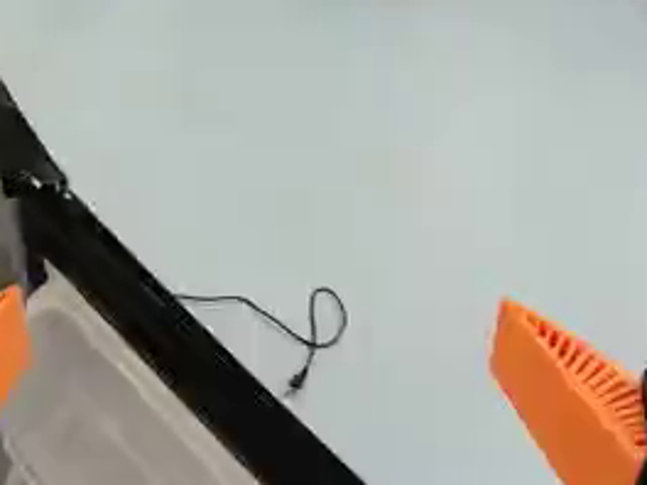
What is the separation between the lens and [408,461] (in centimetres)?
121.1

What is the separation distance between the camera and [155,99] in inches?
69.30

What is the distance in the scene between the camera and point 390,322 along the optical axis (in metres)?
1.421

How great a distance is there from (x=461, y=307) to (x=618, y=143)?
1.093 m

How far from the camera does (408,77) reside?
219.2cm

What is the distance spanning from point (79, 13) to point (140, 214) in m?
1.006

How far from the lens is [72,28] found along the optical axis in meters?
1.910

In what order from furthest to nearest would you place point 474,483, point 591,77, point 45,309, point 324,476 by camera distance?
point 591,77 > point 474,483 > point 45,309 > point 324,476

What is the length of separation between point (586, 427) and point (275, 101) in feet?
6.023

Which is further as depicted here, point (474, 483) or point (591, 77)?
point (591, 77)

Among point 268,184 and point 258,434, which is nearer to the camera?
point 258,434

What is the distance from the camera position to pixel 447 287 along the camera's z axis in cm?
152.7

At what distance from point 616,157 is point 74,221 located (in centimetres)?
211.6

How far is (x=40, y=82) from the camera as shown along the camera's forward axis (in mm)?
1687

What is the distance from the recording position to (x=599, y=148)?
2113 millimetres

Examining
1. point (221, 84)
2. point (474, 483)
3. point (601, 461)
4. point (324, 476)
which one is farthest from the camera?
point (221, 84)

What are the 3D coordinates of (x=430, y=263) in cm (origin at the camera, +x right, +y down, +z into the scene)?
(27.1, 5.1, 157.1)

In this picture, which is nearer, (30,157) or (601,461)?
(601,461)

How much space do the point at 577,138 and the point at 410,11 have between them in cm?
94.8

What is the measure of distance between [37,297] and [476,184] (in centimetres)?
162.5

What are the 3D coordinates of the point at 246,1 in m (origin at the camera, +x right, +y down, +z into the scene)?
(-0.317, -0.991, 2.312)

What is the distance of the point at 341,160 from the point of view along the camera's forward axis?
1.767m

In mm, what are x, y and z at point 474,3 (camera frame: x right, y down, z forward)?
(720, -1147, 2797)
